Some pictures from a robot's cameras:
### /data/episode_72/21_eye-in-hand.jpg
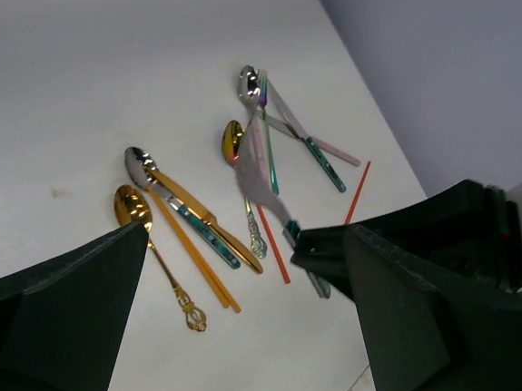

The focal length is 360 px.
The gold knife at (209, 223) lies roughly 13.2 in from the fingertips.
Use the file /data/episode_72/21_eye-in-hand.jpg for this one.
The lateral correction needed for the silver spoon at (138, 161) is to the left.
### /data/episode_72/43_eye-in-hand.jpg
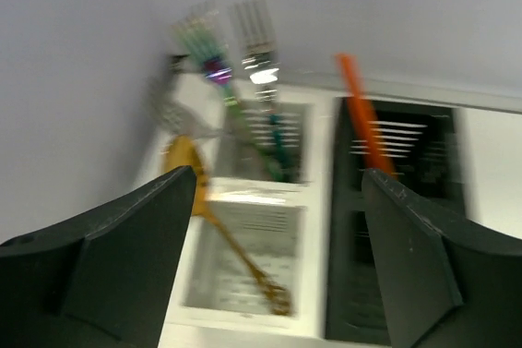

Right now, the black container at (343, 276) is 5.1 in from the gripper tips.
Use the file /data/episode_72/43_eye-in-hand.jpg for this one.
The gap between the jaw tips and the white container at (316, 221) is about 4.8 in.
